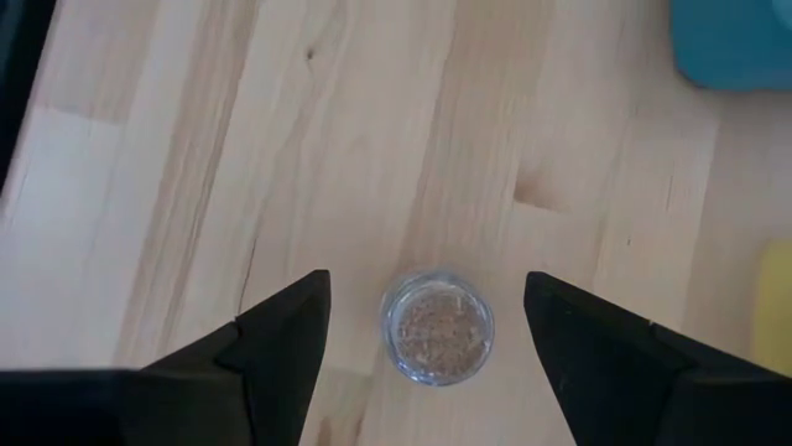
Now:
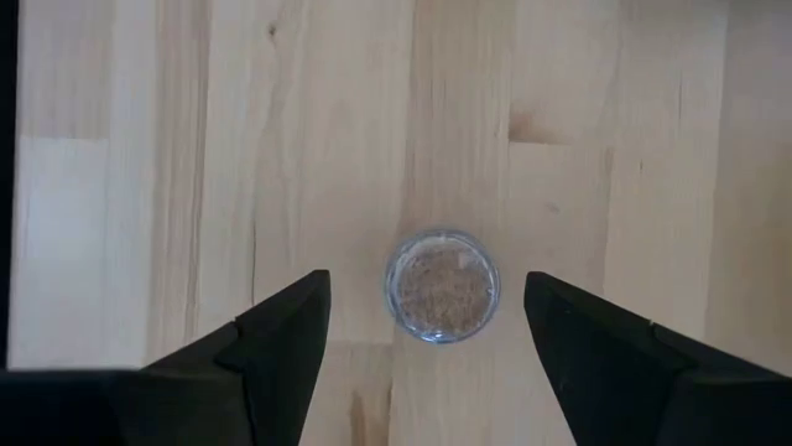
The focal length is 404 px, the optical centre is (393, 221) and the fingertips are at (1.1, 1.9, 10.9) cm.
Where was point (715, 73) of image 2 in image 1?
[703, 167]
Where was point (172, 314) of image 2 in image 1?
[151, 316]
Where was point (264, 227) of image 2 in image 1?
[266, 235]
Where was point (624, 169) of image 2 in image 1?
[613, 242]
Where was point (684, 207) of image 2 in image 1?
[662, 285]
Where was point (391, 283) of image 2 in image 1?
[391, 320]
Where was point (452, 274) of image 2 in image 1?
[452, 321]
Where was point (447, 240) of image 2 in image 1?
[450, 287]
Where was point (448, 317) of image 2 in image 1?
[442, 362]
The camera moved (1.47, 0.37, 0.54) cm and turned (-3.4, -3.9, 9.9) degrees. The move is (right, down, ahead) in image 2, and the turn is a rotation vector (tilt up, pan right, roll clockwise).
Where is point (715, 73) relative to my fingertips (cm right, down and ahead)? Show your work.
Match in image 1: (703, 167)
Lens distortion: small
With the camera's turn undone = (703, 167) rotated by (3.4, 3.9, -9.9) degrees = (737, 80)
Shift in x = 737 - 715 = 22 px
Pixels from centre = 737 - 393 = 344 px
Depth = (focal length * move right - pixels from centre * move ahead) / shift = (404 * 1.47 - 344 * 0.54) / 22 = (593.88 - 185.76) / 22 = 408.12 / 22 = 18.6 cm
Right of the camera ~ 15.1 cm
Down from the camera ~ -6.8 cm
From the fingertips = (right, down, depth) - fingertips = (15.1, -6.8, 18.6) - (1.1, 1.9, 10.9) = (14.0, -8.7, 7.7) cm
Between the fingers? no
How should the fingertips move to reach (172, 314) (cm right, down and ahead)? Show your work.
Match in image 1: (151, 316)
Lens distortion: small
With the camera's turn undone = (151, 316) rotated by (3.4, 3.9, -9.9) degrees = (207, 324)
Shift in x = 207 - 172 = 35 px
Pixels from centre = 207 - 393 = -186 px
Depth = (focal length * move right - pixels from centre * move ahead) / shift = (404 * 1.47 - (-186) * 0.54) / 35 = (593.88 - (-100.44)) / 35 = 694.32 / 35 = 19.8 cm
Right of the camera = (x - centre x) * depth / focal length = (172 - 393) * 19.8 / 404 = -10.8 cm
Down from the camera = (y - centre y) * depth / focal length = (314 - 221) * 19.8 / 404 = 4.6 cm
From the fingertips = (right, down, depth) - fingertips = (-10.8, 4.6, 19.8) - (1.1, 1.9, 10.9) = (-11.9, 2.7, 8.9) cm
Between the fingers? no
